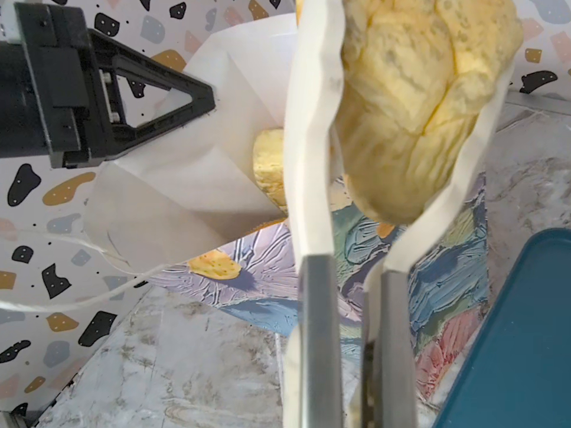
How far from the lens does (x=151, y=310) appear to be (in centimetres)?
59.1

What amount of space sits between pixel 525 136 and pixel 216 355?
46.2 cm

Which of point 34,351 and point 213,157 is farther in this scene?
point 34,351

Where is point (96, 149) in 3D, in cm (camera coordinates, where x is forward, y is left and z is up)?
(25.6, 10.5, 3.3)

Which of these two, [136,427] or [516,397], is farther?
[136,427]

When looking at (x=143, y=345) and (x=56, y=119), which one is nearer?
(x=56, y=119)

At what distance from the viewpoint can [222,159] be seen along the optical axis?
333 millimetres

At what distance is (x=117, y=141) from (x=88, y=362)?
0.45 meters

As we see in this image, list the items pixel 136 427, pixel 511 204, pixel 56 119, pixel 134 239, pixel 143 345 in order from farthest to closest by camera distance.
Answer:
pixel 143 345 > pixel 136 427 > pixel 511 204 > pixel 134 239 > pixel 56 119

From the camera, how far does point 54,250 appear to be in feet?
1.96

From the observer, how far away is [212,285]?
0.23 meters

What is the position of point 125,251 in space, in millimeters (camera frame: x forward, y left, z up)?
(271, 97, -23)

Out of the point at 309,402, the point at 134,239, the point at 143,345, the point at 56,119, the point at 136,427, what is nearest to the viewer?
the point at 309,402

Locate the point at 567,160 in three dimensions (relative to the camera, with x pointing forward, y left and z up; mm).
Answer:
(421, -329, 60)

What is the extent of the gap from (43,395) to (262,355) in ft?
1.25

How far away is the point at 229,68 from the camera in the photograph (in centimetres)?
31.4

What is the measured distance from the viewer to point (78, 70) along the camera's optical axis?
234 millimetres

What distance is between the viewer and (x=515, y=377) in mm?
318

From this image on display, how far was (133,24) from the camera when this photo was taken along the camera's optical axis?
58.1 cm

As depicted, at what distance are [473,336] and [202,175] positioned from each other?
0.28 meters

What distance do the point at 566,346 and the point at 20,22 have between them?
43.0cm

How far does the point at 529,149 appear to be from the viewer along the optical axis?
45.4 cm

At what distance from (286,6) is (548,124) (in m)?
0.46
